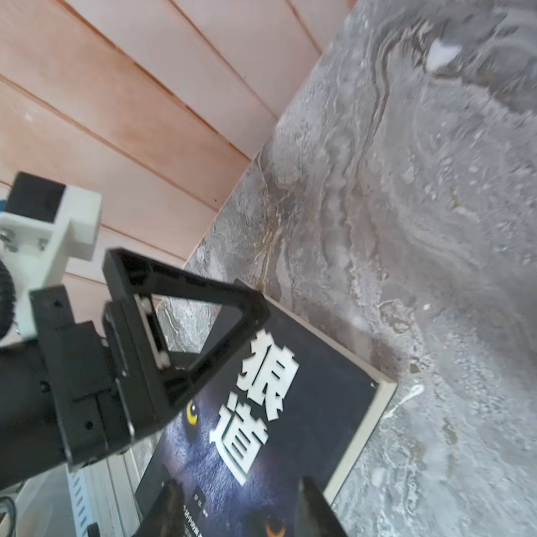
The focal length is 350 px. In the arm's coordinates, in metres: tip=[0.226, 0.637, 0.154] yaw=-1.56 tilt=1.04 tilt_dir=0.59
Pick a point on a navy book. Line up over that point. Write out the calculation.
Navy book: pixel (281, 420)
Spot straight below the gripper: (410, 470)
Gap right in the picture: about -0.073 m
Gap up in the picture: about 0.024 m
Picture right, in the arm's axes = (cos(yaw), sin(yaw)) = (cos(-1.56), sin(-1.56)) = (0.011, -1.000)
Picture up, in the arm's axes = (-sin(yaw), cos(yaw)) = (1.000, 0.011)
Move = gap right * picture right + gap up * picture up = -0.073 * (0.011, -1.000) + 0.024 * (1.000, 0.011) = (0.023, 0.073) m
Goal = tip + move = (0.226, 0.637) + (0.023, 0.073) = (0.249, 0.710) m
Distance to move = sqrt(0.023^2 + 0.073^2) = 0.077 m
Lined up before moving (within 0.02 m)? 0.077 >= 0.02, so no
